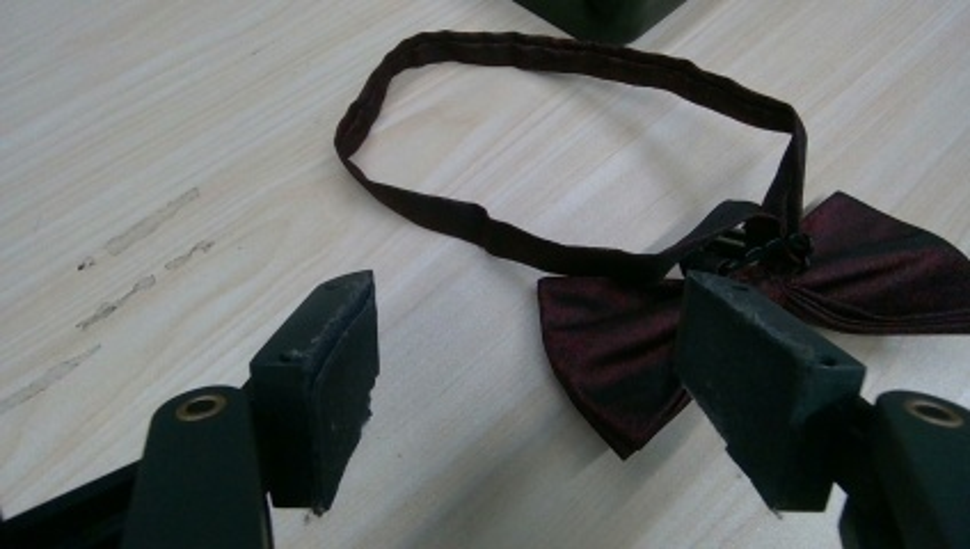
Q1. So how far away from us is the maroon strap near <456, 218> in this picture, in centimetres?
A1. 17.2 centimetres

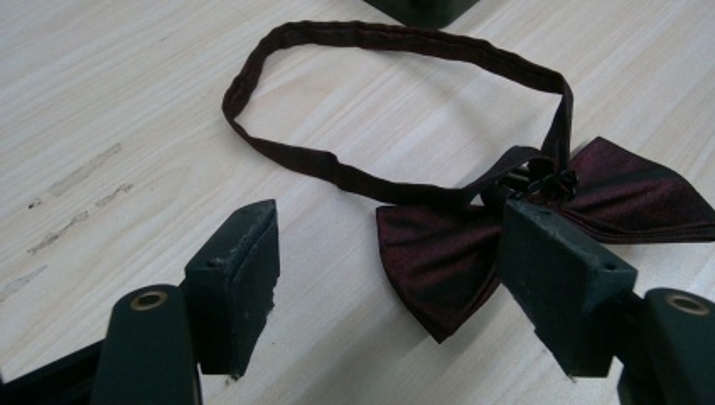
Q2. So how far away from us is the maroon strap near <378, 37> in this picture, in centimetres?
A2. 20.0 centimetres

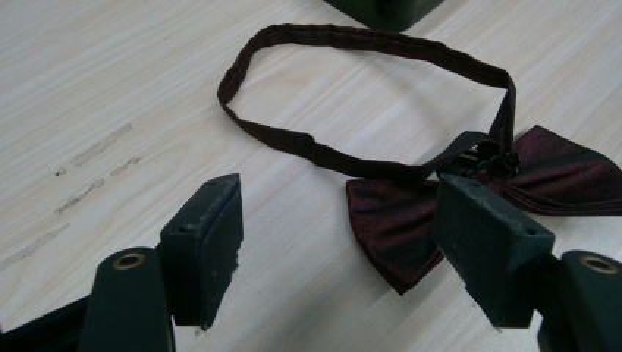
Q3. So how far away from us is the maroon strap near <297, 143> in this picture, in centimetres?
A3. 17.3 centimetres

